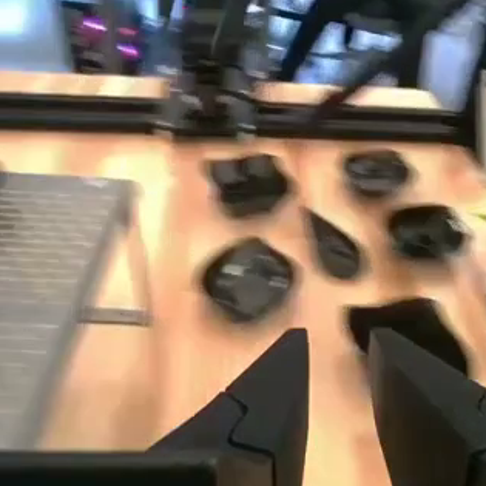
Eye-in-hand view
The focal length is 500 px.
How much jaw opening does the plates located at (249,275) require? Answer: approx. 3.1 in
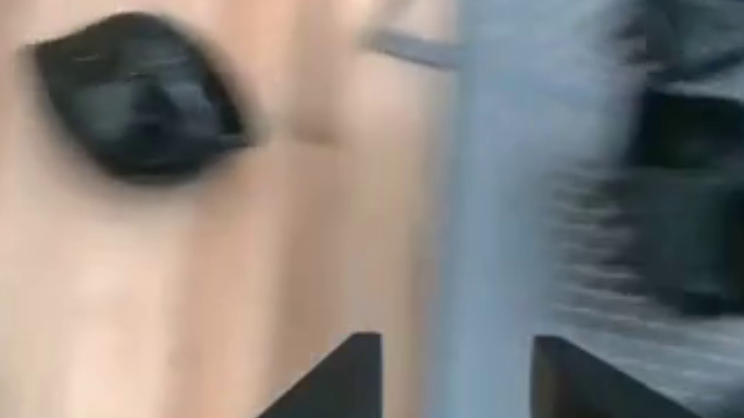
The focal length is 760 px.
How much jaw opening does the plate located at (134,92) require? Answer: approx. 3.1 in
